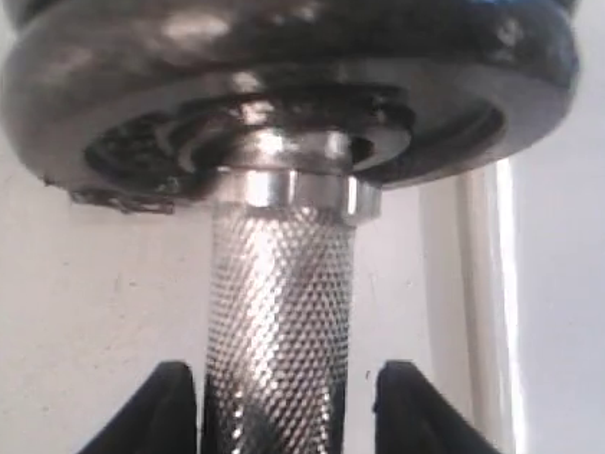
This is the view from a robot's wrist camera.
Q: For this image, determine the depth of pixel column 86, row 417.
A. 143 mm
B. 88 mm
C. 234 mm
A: A
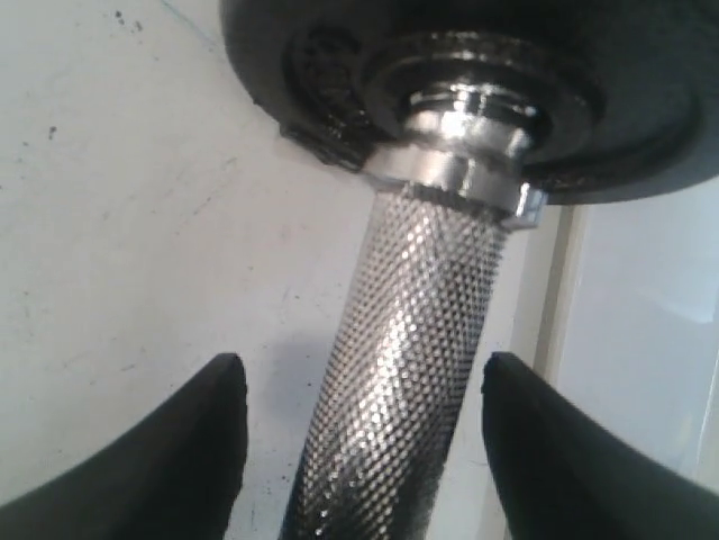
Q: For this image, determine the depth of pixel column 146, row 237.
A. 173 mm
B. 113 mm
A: B
